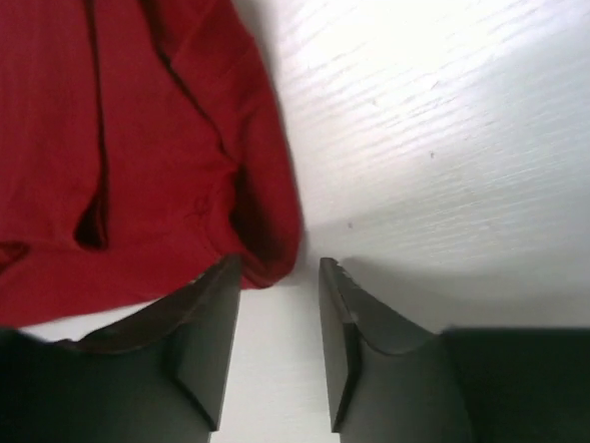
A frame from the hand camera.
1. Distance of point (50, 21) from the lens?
197 mm
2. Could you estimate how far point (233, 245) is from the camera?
164 mm
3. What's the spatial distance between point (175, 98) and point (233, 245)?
70 mm
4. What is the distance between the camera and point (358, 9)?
135 mm
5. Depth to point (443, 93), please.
128 mm
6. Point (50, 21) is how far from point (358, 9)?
161 mm
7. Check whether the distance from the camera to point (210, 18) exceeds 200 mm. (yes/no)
No
